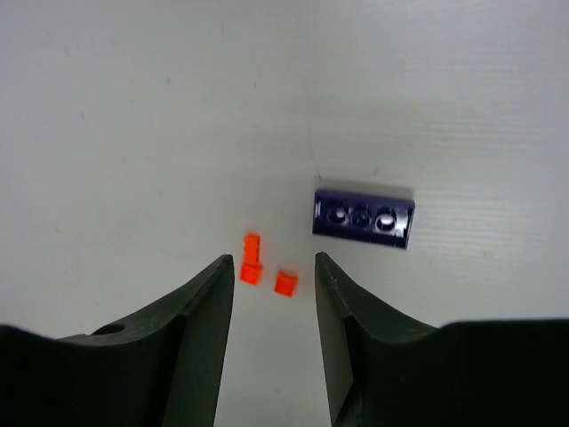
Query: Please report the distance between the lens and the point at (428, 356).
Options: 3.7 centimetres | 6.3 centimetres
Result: 3.7 centimetres
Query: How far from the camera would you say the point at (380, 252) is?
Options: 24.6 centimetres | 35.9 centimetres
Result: 24.6 centimetres
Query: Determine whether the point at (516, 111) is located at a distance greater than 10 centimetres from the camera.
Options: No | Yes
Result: Yes
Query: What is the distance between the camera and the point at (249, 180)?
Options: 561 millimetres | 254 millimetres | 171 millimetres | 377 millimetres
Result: 254 millimetres
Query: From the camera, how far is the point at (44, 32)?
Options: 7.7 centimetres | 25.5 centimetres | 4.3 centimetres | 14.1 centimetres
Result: 25.5 centimetres
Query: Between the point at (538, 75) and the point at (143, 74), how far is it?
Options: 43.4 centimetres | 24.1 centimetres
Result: 24.1 centimetres
